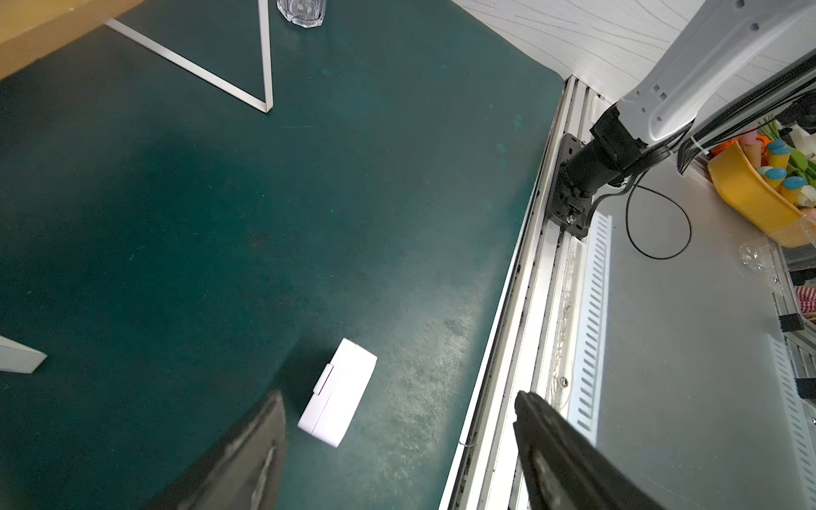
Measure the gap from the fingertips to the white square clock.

Looks like 12.0cm.

